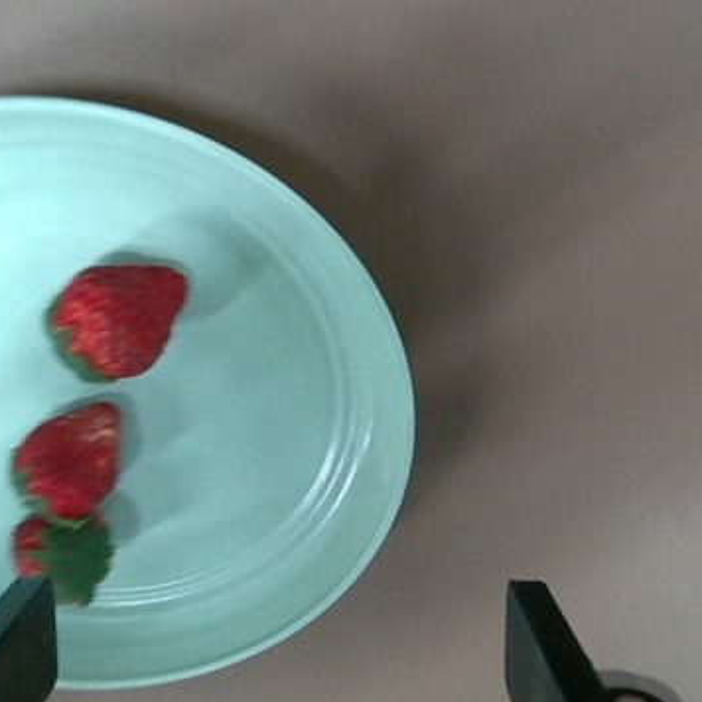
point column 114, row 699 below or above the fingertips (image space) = below
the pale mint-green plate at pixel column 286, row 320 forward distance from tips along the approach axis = 7.0 cm
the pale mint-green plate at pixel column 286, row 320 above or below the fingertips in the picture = above
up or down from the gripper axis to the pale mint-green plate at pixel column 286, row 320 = up
